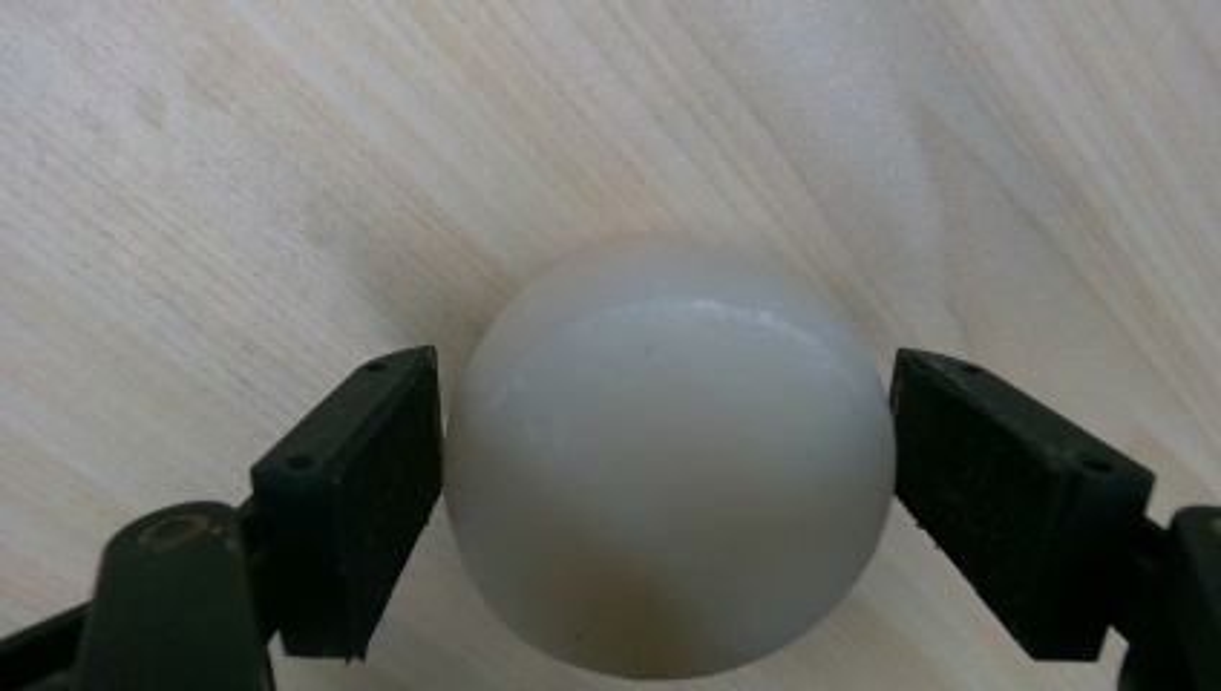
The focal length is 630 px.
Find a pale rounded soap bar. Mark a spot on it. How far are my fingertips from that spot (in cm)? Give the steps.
Where the fingertips would meet: pixel (659, 381), depth ≈ 11.2 cm
Pale rounded soap bar: pixel (672, 453), depth ≈ 7.5 cm
Ahead = object depth - fingertip depth = 7.5 - 11.2 = -3.7 cm
Right of the fingertips ≈ -0.1 cm
Down from the fingertips ≈ 0.6 cm
Straight-line distance = √(ahead² + right² + down²) = √((-3.7)² + (-0.1)² + 0.6²) = 3.7 cm
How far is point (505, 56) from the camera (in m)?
0.099
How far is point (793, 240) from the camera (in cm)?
11.2
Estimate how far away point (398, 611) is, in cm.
12.8
